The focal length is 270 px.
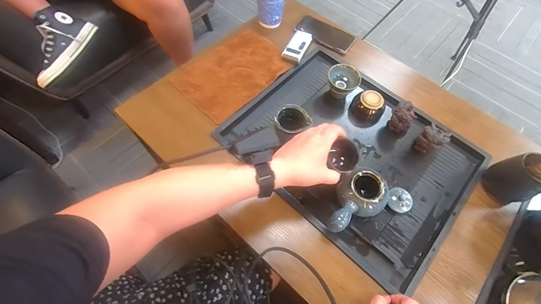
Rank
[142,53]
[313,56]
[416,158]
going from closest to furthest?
1. [416,158]
2. [313,56]
3. [142,53]

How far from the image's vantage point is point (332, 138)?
0.421 m

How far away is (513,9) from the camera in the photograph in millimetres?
1515

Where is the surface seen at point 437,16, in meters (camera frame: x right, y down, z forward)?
(0.982, -0.797, 1.561)

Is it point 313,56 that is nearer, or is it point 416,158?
point 416,158

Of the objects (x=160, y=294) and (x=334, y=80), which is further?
(x=334, y=80)

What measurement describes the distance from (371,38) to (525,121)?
33.06 inches

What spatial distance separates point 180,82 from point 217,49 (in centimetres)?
14.2

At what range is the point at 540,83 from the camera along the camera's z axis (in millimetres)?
1398

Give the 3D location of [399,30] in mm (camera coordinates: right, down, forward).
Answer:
(728, -688, 1500)

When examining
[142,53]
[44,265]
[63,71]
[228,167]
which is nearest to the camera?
[44,265]

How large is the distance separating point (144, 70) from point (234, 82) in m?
0.774

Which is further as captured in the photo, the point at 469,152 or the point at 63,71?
the point at 63,71

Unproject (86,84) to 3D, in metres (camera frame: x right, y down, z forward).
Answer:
(-0.707, -0.261, 1.020)

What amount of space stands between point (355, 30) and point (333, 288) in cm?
144.3

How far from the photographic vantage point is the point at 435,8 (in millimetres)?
1566

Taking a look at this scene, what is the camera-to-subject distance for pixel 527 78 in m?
1.415

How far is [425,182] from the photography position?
1.821 feet

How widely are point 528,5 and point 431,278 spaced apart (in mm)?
2030

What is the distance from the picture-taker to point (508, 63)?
4.741ft

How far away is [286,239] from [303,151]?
0.617ft

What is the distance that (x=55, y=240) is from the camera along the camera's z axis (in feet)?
0.672

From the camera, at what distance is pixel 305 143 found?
410mm
